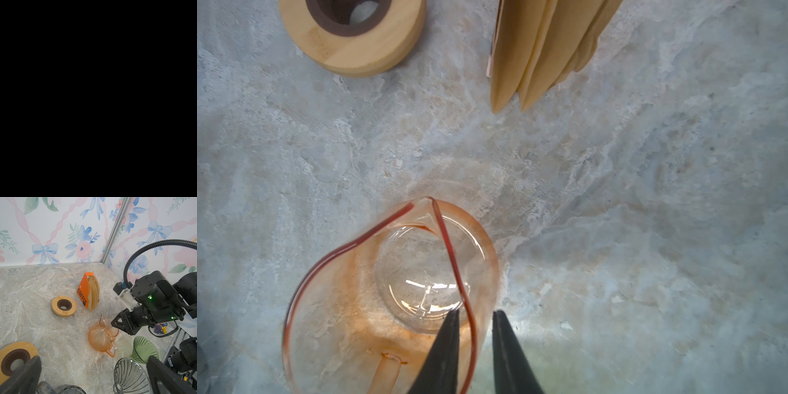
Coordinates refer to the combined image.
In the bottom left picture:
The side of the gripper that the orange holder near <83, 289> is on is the left.
